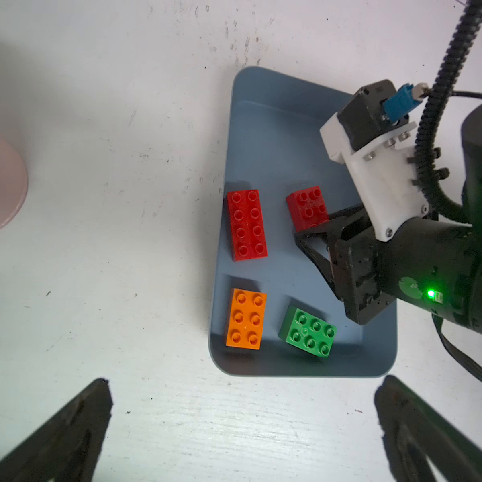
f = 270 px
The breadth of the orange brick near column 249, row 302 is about 32 mm.
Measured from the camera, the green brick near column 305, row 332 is 260 mm away.
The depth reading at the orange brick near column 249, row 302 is 250 mm.
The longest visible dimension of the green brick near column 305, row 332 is 53 mm.
